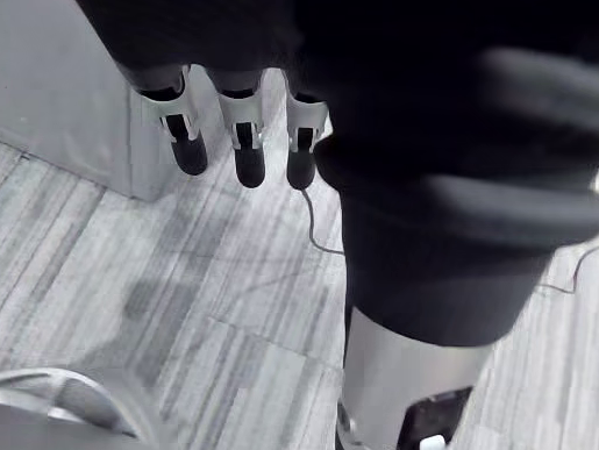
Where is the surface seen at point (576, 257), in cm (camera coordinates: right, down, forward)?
(86.7, 10.3, 105.1)

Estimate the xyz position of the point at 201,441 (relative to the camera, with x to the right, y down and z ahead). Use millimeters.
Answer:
(-158, 352, 571)

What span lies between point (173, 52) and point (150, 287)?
568 mm

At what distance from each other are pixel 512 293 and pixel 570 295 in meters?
1.235

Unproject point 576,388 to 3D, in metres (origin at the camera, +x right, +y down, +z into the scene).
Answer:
(0.792, 0.470, 0.950)

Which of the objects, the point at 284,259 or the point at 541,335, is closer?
the point at 284,259

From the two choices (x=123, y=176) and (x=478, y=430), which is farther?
(x=478, y=430)

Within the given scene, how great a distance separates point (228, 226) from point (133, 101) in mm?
279

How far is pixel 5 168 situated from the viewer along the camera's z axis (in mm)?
545

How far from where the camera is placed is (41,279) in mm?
532

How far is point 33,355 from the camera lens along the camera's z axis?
510 millimetres

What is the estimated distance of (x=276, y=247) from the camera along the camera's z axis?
67.7 cm

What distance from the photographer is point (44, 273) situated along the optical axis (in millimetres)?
535

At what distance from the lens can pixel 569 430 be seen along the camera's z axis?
0.912 metres

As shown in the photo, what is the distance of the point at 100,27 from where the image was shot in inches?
2.87

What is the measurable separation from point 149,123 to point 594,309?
52.10 inches

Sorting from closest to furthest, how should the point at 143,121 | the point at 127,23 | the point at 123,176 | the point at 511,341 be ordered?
1. the point at 127,23
2. the point at 143,121
3. the point at 123,176
4. the point at 511,341

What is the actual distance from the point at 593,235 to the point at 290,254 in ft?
2.070

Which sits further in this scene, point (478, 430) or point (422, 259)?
point (478, 430)

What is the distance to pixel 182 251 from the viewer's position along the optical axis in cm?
61.0

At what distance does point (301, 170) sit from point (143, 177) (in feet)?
1.447

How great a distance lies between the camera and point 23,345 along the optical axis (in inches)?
20.02

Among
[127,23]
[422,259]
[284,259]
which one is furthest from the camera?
[284,259]
